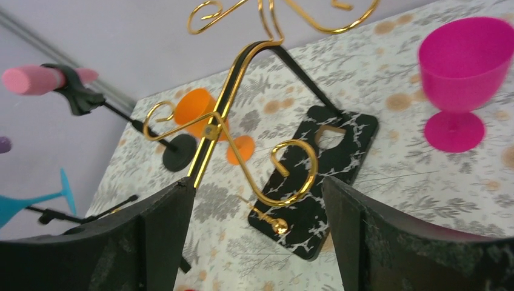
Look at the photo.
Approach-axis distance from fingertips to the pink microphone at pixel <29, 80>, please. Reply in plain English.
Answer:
Projected onto the approach axis, the distance from the fingertips to the pink microphone at pixel <29, 80> comes to 229 millimeters.
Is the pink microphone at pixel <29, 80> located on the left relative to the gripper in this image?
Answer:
yes
